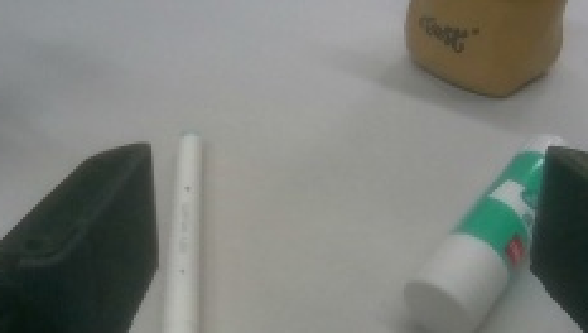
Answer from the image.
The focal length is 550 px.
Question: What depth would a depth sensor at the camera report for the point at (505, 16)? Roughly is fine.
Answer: 26 centimetres

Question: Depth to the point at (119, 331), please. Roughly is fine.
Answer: 8 centimetres

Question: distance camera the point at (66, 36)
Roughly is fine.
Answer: 40 centimetres

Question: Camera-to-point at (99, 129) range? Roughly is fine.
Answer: 30 centimetres

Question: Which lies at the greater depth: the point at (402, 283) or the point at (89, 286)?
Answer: The point at (402, 283)

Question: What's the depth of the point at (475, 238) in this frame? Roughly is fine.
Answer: 19 centimetres

